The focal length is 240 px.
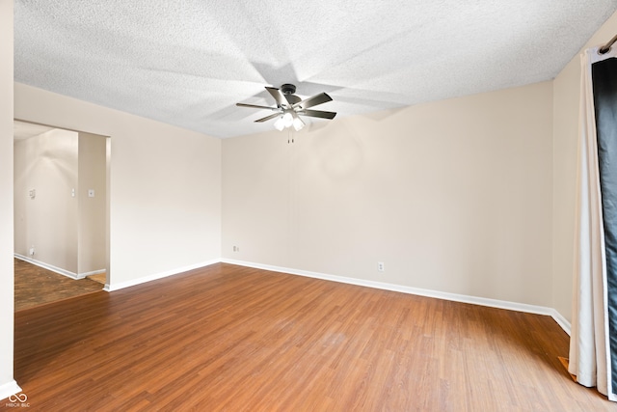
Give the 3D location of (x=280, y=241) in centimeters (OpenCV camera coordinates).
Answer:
(-54, 67, 458)

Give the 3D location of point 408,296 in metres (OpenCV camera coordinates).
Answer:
(1.39, 1.26, 3.38)

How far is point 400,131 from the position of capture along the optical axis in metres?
3.55

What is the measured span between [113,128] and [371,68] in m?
3.71

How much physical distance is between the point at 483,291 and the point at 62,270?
6814 mm

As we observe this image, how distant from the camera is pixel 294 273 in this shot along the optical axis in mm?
4414

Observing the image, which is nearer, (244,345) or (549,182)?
(244,345)

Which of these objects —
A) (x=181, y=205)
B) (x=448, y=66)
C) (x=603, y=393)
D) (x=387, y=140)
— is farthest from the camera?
(x=181, y=205)

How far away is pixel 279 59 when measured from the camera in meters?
2.29

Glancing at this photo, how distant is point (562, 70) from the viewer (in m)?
2.52

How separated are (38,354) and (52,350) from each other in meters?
0.08

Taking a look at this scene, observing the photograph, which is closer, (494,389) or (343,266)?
(494,389)

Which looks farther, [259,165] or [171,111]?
[259,165]

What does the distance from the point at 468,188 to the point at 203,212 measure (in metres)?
4.60

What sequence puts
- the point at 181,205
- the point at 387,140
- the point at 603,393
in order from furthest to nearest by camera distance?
the point at 181,205 → the point at 387,140 → the point at 603,393

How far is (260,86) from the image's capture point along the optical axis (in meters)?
2.84

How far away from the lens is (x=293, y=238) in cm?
445

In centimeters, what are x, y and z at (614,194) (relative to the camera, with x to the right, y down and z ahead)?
(208, -8, 165)

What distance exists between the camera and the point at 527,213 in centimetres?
288

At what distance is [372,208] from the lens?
375 cm

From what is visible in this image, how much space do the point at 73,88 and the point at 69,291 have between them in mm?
2824

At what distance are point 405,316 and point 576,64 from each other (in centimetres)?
298

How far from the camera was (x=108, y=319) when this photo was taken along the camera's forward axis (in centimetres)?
269
